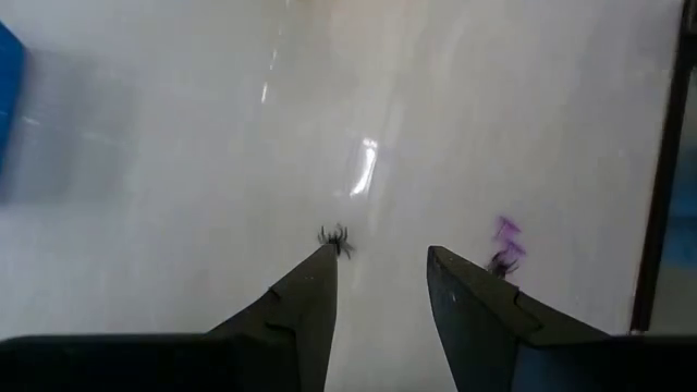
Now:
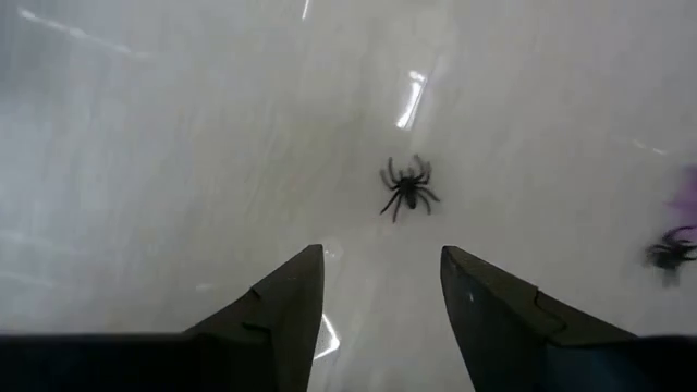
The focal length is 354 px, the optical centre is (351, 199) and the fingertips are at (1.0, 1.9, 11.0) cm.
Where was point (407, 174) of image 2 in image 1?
[333, 236]
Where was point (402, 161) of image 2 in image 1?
[330, 228]
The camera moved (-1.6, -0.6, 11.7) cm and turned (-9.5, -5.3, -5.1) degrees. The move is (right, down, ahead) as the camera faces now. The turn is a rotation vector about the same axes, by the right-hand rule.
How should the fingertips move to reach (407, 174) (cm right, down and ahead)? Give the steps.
Match in image 1: (333, 236)
Lens distortion: small
Corrected for the turn = (333, 236) rotated by (9.5, 5.3, 5.1) degrees = (365, 177)
Shift in x = 365 - 407 = -42 px
Pixels from centre = 365 - 351 = 14 px
Depth = (focal length · move right - pixels from centre · move ahead) / shift = (354 · (-1.6) - 14 · 11.7) / (-42) = (-566.4 - 163.8) / (-42) = -730.2 / (-42) = 17.4 cm
Right of the camera = (x - centre x) · depth / focal length = (407 - 351) · 17.4 / 354 = 2.8 cm
Down from the camera = (y - centre y) · depth / focal length = (174 - 199) · 17.4 / 354 = -1.2 cm
From the fingertips = (right, down, depth) - fingertips = (2.8, -1.2, 17.4) - (1.0, 1.9, 11.0) = (1.8, -3.1, 6.4) cm
Would closing now pinch that exact spot? no
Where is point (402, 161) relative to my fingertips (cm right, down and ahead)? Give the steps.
Match in image 1: (330, 228)
Lens distortion: small
Corrected for the turn = (330, 228) rotated by (9.5, 5.3, 5.1) degrees = (363, 169)
Shift in x = 363 - 402 = -39 px
Pixels from centre = 363 - 351 = 12 px
Depth = (focal length · move right - pixels from centre · move ahead) / shift = (354 · (-1.6) - 12 · 11.7) / (-39) = (-566.4 - 140.4) / (-39) = -706.8 / (-39) = 18.1 cm
Right of the camera = (x - centre x) · depth / focal length = (402 - 351) · 18.1 / 354 = 2.6 cm
Down from the camera = (y - centre y) · depth / focal length = (161 - 199) · 18.1 / 354 = -1.9 cm
From the fingertips = (right, down, depth) - fingertips = (2.6, -1.9, 18.1) - (1.0, 1.9, 11.0) = (1.6, -3.8, 7.1) cm
Would closing now pinch that exact spot? no
